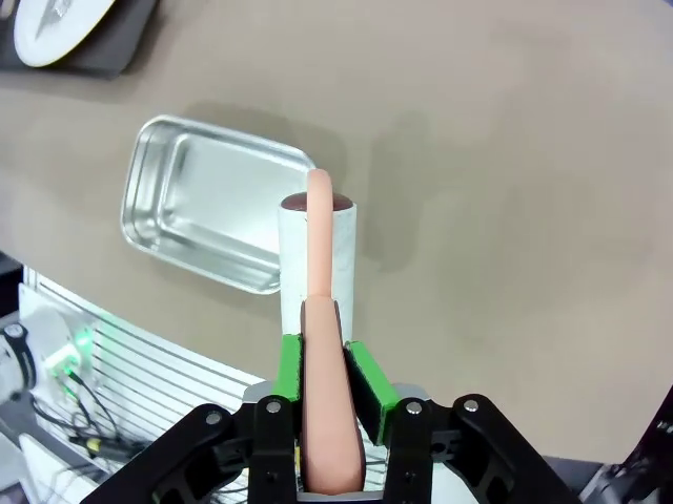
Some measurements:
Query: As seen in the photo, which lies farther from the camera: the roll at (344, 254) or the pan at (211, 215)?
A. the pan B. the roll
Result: A.
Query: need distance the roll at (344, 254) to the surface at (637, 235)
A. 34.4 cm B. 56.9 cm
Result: A.
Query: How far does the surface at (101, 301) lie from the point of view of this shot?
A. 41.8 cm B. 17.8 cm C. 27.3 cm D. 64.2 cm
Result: A.
